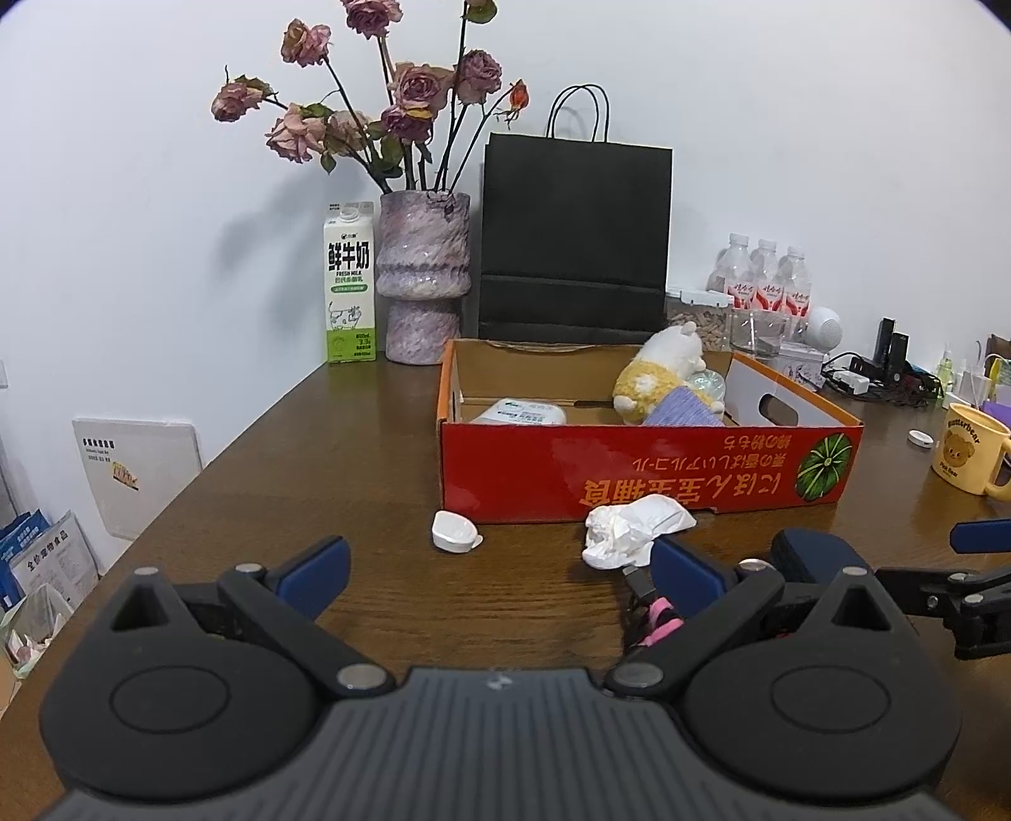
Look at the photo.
Determine whether the small white cap or the vase is closer to the camera.

the small white cap

The crumpled tissue or the milk carton: which one is farther away from the camera?

the milk carton

What's the minimum gripper opening that fits around the small white cap?

3.2 cm

What's the depth of the black paper bag in this frame?

58.7 cm

